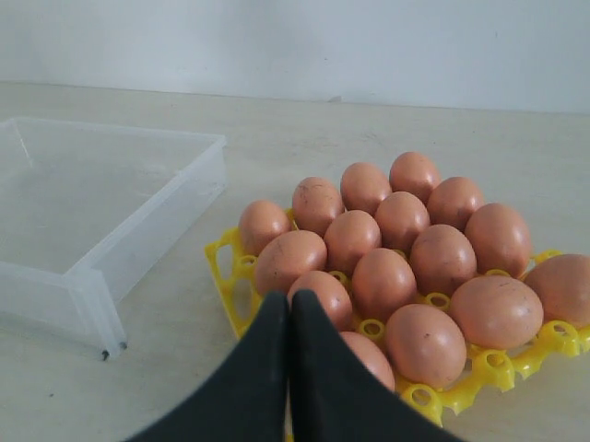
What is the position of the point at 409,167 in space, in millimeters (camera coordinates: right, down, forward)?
(101, -31, 396)

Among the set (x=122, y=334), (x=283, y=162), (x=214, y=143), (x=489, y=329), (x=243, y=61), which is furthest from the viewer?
(x=243, y=61)

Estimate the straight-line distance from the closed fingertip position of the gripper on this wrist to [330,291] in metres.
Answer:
0.147

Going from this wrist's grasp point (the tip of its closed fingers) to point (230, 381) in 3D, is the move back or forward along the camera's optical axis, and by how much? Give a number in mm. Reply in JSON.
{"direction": "back", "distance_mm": 44}

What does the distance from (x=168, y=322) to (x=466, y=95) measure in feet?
1.678

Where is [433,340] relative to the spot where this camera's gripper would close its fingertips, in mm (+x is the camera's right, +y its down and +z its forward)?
(73, 39, 116)

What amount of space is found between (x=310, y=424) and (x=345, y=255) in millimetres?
241

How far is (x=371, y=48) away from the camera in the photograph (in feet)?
2.144

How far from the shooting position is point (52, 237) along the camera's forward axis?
1.516 feet

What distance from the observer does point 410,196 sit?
346 mm

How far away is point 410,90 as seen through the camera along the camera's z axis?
26.30 inches

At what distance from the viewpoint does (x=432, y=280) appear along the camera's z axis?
0.297 meters

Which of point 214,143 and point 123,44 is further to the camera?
point 123,44

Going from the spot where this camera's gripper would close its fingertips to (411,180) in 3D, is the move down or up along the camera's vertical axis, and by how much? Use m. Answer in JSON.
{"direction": "up", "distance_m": 0.051}

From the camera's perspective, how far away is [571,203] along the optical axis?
1.452 feet

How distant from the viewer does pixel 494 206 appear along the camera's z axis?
1.088 feet

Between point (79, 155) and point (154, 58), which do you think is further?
point (154, 58)

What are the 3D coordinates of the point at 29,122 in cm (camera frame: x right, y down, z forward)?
(-33.8, -10.3, 58.7)

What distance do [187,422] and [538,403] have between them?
28.2 centimetres

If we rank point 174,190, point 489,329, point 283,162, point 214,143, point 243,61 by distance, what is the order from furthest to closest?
point 243,61
point 283,162
point 214,143
point 174,190
point 489,329

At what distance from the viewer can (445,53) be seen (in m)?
0.625

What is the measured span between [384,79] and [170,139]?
1.093 ft

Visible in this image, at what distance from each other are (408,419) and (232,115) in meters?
0.664

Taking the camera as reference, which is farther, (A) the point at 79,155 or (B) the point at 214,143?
(A) the point at 79,155

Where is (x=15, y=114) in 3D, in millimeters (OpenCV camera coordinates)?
(-470, -150, 774)

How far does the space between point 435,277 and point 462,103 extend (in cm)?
43.2

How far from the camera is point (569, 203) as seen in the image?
1.458ft
